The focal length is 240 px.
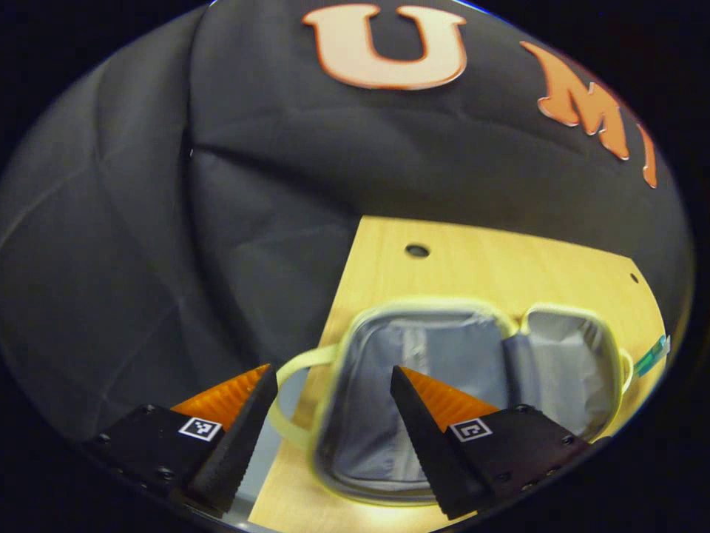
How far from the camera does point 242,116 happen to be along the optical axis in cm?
37.8

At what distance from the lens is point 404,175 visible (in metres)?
0.48

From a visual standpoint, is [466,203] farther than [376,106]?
Yes

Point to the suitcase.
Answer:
[457,380]

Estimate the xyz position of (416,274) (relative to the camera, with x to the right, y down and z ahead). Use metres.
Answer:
(0.104, 0.015, 0.394)

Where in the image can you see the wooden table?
(491, 259)

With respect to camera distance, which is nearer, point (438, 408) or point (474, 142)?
point (438, 408)

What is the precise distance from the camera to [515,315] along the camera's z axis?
30.5cm

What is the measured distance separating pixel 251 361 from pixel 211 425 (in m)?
0.66

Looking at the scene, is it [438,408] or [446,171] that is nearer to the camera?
[438,408]

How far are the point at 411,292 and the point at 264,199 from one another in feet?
1.31

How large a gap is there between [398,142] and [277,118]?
258mm

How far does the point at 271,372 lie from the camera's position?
0.12 meters

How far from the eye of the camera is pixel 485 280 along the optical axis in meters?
0.38

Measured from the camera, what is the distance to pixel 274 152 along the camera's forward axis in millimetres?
454

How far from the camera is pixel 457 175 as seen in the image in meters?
0.46

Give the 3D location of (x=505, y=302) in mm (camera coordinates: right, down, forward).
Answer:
(251, 65, 332)

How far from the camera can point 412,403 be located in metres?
0.10

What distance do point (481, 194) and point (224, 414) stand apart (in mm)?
602
